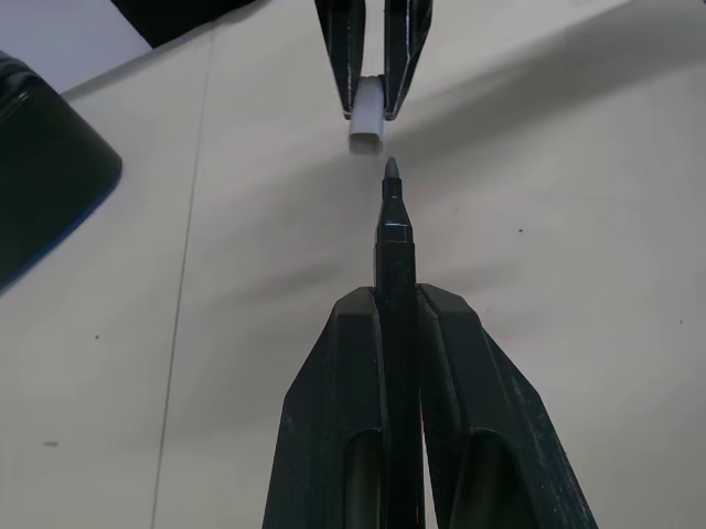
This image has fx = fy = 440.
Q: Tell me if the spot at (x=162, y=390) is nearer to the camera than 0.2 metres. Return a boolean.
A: false
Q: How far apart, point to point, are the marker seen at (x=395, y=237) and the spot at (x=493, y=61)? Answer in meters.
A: Close to 0.266 metres.
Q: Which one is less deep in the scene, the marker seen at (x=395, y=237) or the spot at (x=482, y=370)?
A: The closer one is the spot at (x=482, y=370).
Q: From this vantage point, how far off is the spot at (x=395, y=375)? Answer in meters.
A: I'd say 0.085 metres.
